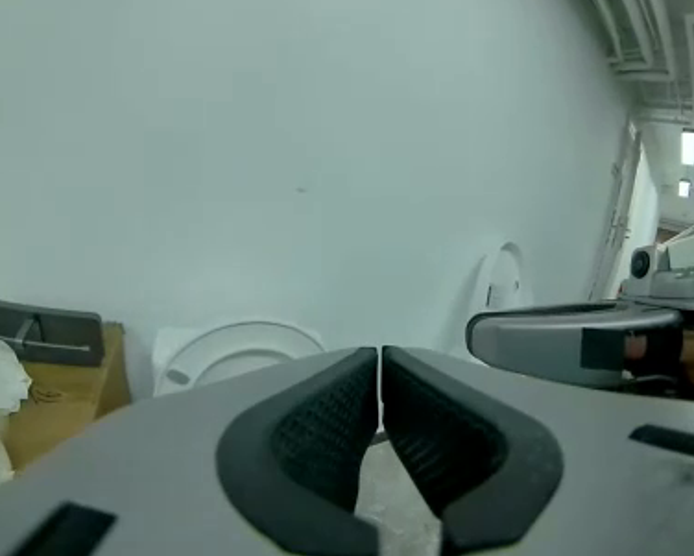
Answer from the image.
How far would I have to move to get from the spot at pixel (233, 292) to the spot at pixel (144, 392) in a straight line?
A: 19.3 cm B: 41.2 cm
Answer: B
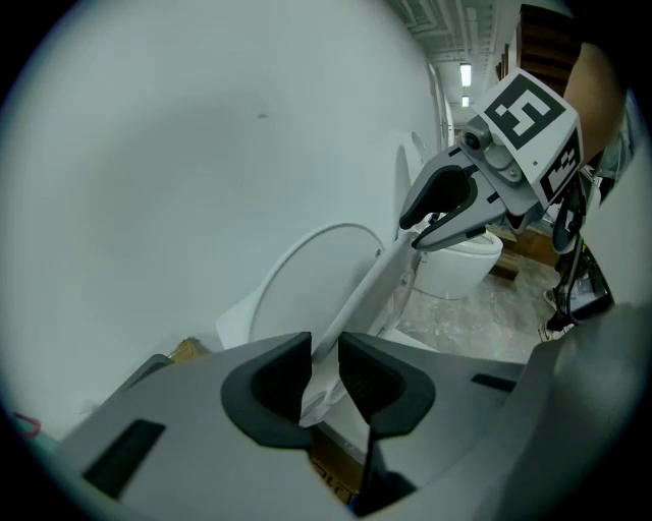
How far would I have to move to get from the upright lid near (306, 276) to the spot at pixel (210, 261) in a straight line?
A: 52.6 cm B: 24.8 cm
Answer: B
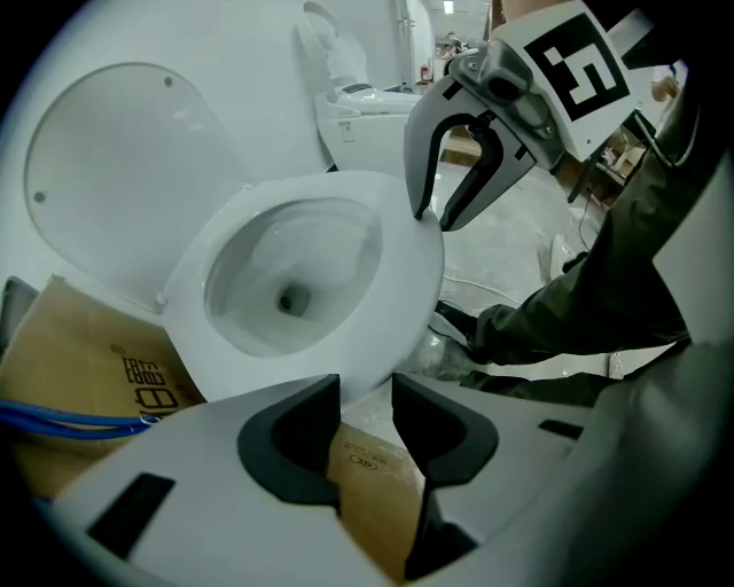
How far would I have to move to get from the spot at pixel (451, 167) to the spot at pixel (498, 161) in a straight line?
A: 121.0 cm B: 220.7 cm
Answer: A
